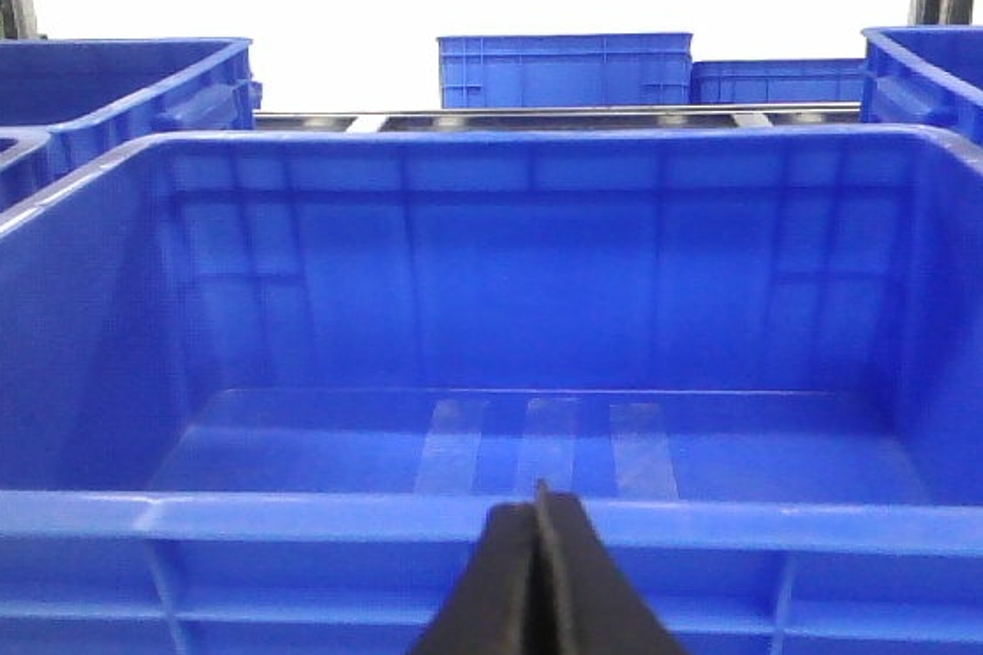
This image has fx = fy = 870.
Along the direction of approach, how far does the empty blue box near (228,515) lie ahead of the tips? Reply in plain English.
The forward distance from the fingertips along the approach axis to the empty blue box near (228,515) is 6.5cm.

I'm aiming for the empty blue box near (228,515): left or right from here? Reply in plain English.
To grasp the empty blue box near (228,515), the jaws have to slide left.

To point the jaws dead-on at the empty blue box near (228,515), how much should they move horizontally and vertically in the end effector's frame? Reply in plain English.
The sideways and vertical offset from the gripper's axis to the empty blue box near (228,515) is 6.7cm left and 3.4cm down.

